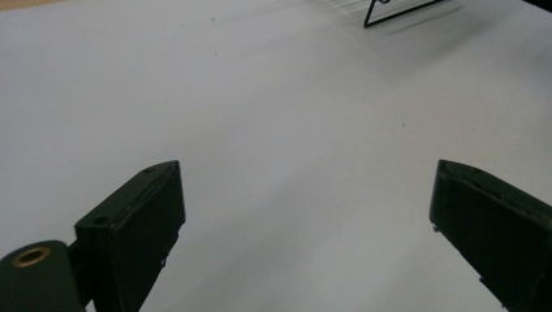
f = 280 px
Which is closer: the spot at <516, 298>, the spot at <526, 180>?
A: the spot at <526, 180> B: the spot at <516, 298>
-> B
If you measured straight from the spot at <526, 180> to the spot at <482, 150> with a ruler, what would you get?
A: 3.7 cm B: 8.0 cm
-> A
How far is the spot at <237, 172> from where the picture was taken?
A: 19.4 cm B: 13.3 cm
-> A
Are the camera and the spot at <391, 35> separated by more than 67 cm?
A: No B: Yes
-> A
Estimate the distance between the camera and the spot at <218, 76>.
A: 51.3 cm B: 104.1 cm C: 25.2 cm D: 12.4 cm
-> C
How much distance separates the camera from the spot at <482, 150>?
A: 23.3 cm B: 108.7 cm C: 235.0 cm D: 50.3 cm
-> A
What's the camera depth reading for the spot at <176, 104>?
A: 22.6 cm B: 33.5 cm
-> A
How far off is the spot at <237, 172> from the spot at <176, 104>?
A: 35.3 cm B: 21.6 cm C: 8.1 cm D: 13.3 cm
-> C
